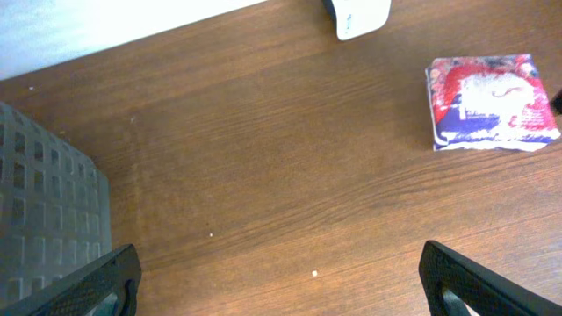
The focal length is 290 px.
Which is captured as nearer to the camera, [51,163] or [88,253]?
[51,163]

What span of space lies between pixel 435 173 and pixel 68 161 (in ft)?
1.578

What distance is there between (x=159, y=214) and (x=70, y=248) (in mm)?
119

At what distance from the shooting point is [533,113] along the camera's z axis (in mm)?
348

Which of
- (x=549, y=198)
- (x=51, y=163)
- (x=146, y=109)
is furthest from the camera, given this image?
(x=146, y=109)

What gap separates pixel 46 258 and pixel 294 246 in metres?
0.271

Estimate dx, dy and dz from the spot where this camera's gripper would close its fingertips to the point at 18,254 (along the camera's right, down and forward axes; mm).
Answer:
(-232, 51, 155)

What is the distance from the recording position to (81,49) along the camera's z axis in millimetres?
524

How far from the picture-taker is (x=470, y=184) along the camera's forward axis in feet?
1.268

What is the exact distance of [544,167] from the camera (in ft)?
1.258

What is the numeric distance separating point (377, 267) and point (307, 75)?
0.305 metres

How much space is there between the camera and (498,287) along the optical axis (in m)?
0.066

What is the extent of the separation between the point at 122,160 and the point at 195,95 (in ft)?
0.514

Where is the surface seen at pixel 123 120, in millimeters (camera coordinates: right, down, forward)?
(-267, -64, 477)

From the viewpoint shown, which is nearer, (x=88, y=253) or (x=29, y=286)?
(x=29, y=286)

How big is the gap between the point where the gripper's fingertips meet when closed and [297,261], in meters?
0.301

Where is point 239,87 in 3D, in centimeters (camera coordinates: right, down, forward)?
(-7.1, -11.9, 47.4)

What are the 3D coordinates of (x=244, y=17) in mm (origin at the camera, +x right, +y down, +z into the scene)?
(-68, -261, 521)

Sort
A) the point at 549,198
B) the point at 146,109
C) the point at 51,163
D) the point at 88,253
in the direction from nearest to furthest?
the point at 51,163 → the point at 88,253 → the point at 549,198 → the point at 146,109

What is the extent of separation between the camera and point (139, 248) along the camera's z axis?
0.404m

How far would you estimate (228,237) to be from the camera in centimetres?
39.7

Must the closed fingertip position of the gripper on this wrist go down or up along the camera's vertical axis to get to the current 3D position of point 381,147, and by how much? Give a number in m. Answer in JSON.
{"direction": "up", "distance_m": 0.051}

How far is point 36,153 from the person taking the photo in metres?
0.301

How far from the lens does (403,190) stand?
0.394m

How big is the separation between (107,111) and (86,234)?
0.230 metres

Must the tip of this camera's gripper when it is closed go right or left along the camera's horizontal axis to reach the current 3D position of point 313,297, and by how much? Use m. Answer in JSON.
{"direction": "right", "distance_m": 0.041}
